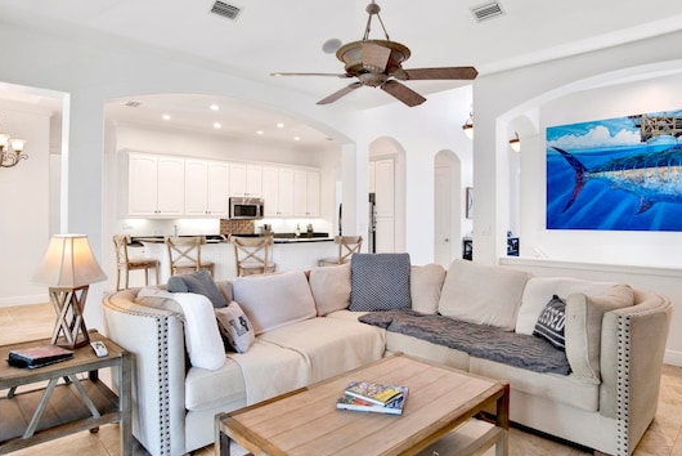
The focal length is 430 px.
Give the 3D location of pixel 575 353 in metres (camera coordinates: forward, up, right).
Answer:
(2.33, -0.69, 1.29)

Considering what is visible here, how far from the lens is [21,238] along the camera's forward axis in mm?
6286

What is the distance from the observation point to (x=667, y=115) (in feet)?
14.0

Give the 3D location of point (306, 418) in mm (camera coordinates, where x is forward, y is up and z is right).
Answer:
(1853, -805, -142)

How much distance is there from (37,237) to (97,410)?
5.21 m

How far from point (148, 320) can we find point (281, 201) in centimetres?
666

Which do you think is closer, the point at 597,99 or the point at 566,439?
the point at 566,439

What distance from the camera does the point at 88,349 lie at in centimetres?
243

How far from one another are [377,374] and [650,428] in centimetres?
183

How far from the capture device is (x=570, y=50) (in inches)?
157

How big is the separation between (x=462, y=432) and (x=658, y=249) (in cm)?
342

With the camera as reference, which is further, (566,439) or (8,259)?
(8,259)

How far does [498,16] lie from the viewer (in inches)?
146

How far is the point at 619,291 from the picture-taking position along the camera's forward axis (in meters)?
2.68

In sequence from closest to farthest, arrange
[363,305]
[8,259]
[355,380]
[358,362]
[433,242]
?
[355,380]
[358,362]
[363,305]
[8,259]
[433,242]

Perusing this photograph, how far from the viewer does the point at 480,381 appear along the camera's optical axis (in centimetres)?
224

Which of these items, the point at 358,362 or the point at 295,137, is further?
the point at 295,137

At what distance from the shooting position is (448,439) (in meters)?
2.14

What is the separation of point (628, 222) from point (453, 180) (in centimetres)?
394

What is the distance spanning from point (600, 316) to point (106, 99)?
4184mm

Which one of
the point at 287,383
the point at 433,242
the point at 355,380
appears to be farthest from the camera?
the point at 433,242

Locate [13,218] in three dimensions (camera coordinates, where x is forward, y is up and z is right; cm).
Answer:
(621, 14, -457)

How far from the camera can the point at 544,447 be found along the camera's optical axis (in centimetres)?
246
